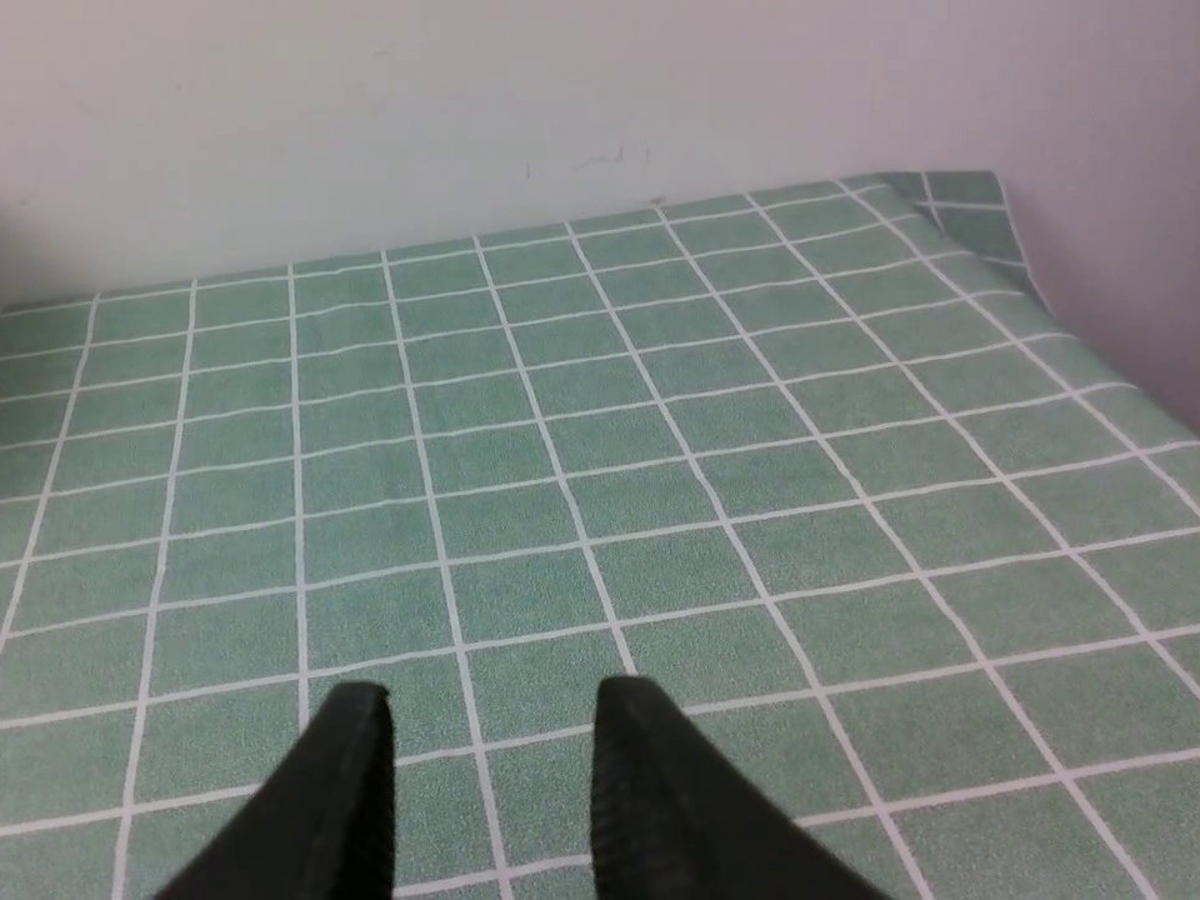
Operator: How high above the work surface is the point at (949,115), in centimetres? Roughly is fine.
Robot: Its height is 3 cm.
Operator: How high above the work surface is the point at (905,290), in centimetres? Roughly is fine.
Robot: It's 0 cm up.
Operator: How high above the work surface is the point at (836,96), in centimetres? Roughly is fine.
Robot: It's 4 cm up.
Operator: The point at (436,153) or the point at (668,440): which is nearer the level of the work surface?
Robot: The point at (668,440) is lower.
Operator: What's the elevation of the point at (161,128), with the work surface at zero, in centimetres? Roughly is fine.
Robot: It's 8 cm up.
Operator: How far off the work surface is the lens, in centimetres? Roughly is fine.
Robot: It's 24 cm up.
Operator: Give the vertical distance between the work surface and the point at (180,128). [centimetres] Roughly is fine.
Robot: Its height is 8 cm.
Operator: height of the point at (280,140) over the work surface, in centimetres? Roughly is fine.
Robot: Its height is 6 cm.
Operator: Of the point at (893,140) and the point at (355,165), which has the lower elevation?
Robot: It's the point at (893,140).
